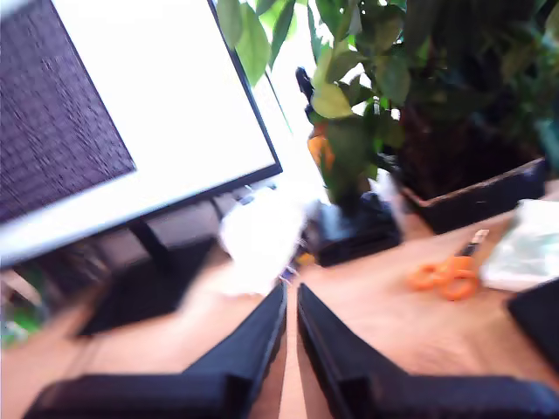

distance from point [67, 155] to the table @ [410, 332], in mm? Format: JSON {"estimate_mm": 409}
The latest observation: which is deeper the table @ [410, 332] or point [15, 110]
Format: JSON {"estimate": "point [15, 110]"}
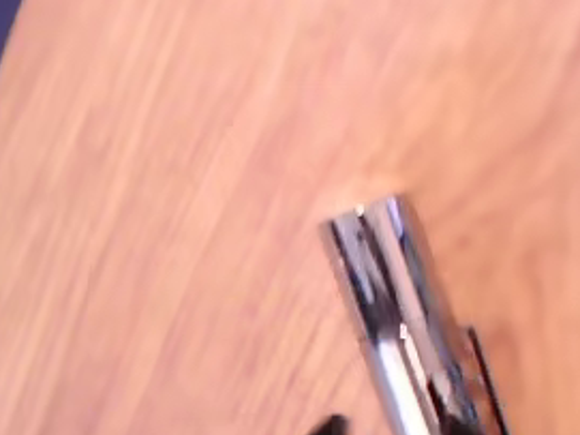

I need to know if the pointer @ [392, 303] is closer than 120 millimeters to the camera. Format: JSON {"estimate": false}
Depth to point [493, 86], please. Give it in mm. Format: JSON {"estimate_mm": 169}
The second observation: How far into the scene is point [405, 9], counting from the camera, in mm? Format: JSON {"estimate_mm": 170}
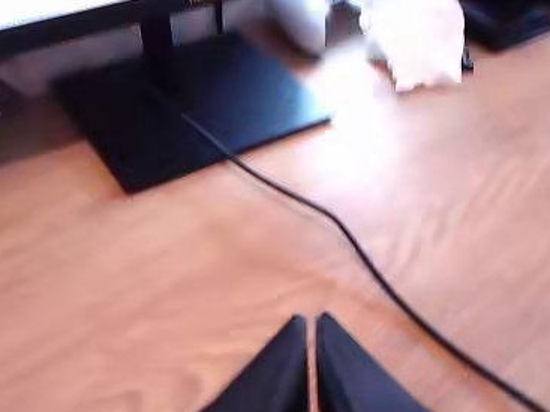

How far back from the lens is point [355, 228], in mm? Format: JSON {"estimate_mm": 450}
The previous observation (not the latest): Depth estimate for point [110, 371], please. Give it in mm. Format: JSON {"estimate_mm": 177}
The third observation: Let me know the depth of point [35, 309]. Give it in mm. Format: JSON {"estimate_mm": 404}
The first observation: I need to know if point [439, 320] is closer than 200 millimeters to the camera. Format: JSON {"estimate": false}
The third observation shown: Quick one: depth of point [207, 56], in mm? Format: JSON {"estimate_mm": 624}
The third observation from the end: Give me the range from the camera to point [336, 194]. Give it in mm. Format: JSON {"estimate_mm": 511}
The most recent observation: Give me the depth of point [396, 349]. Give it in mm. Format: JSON {"estimate_mm": 373}
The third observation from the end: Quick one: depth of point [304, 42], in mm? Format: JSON {"estimate_mm": 485}
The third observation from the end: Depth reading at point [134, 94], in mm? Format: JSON {"estimate_mm": 416}
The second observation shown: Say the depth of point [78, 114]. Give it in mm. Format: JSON {"estimate_mm": 178}
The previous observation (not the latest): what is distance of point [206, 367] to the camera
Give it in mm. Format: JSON {"estimate_mm": 175}
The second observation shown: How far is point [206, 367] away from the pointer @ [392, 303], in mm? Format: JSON {"estimate_mm": 35}
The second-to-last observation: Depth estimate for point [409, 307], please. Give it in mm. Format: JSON {"estimate_mm": 169}
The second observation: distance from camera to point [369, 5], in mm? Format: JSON {"estimate_mm": 171}
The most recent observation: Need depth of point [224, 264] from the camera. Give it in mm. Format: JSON {"estimate_mm": 427}
